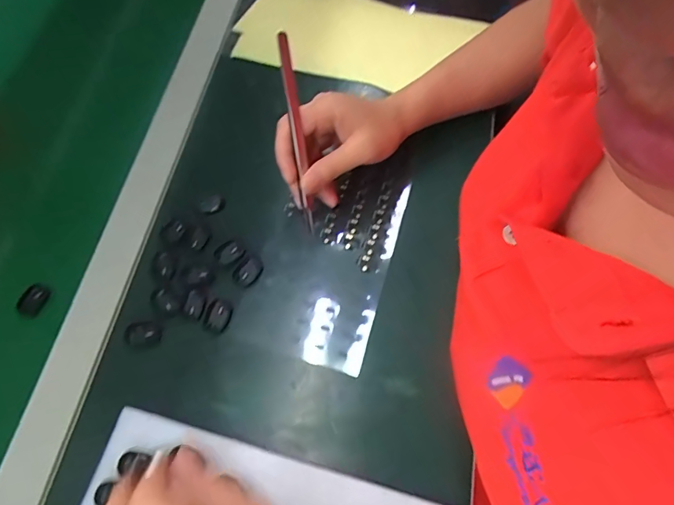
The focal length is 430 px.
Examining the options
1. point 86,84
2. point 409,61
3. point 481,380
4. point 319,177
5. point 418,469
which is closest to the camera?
point 481,380

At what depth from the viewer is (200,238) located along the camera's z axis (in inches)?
15.05

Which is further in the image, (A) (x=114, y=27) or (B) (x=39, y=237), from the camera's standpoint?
(B) (x=39, y=237)

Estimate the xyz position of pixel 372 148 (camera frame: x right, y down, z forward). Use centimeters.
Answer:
(2.8, -8.4, 34.6)

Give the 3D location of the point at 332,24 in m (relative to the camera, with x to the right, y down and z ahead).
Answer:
(-0.007, -0.304, 0.570)

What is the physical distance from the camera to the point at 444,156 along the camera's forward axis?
40.5cm

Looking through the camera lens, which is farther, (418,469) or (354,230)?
(354,230)

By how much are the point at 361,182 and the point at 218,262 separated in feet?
0.492

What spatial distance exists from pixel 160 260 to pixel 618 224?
340 mm

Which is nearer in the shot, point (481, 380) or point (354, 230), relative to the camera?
point (481, 380)

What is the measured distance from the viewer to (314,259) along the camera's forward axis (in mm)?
376

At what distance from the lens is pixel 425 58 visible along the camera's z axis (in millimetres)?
695

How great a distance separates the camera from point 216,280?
1.209 feet

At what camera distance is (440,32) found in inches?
26.70

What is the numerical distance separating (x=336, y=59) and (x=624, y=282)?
54.5cm

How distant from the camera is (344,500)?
0.954 feet

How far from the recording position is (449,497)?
0.292 m

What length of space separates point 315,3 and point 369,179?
27.7 centimetres

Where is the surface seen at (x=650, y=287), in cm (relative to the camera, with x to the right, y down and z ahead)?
(11.3, 1.3, 15.5)

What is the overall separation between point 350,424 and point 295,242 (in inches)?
6.29

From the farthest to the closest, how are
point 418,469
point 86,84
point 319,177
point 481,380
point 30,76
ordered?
point 86,84 → point 30,76 → point 319,177 → point 418,469 → point 481,380

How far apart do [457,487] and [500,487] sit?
2.89 inches

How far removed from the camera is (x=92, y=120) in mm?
1004
